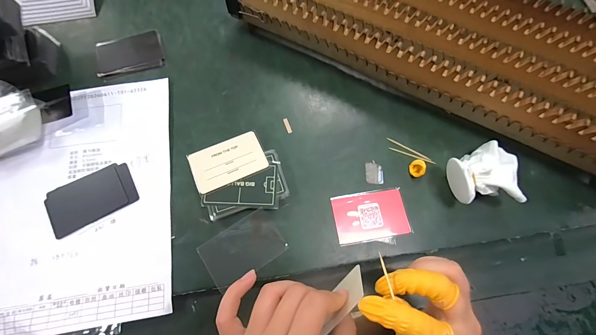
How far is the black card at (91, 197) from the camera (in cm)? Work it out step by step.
Opposite edges: (48, 218), (133, 180)
Physical size ≈ 10.9 cm
Size in the image = √((133 - 48)² + (218 - 180)²) = 93 px
Focal length ≈ 280 px
Depth = focal length × physical size / size in the image = 280 × 10.9 / 93 = 32.8 cm
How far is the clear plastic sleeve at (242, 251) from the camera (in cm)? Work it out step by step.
Opposite edges: (207, 271), (277, 225)
Physical size ≈ 9.3 cm
Size in the image = √((277 - 207)² + (271 - 225)²) = 84 px
Depth = focal length × physical size / size in the image = 280 × 9.3 / 84 = 31.0 cm
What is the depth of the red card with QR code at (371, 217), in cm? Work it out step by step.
Opposite edges: (335, 223), (405, 208)
Physical size ≈ 8.6 cm
Size in the image = √((405 - 335)² + (223 - 208)²) = 72 px
Depth = focal length × physical size / size in the image = 280 × 8.6 / 72 = 33.4 cm
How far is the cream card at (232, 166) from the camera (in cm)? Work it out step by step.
Opposite edges: (192, 175), (261, 147)
Physical size ≈ 8.9 cm
Size in the image = √((261 - 192)² + (175 - 147)²) = 74 px
Depth = focal length × physical size / size in the image = 280 × 8.9 / 74 = 33.7 cm
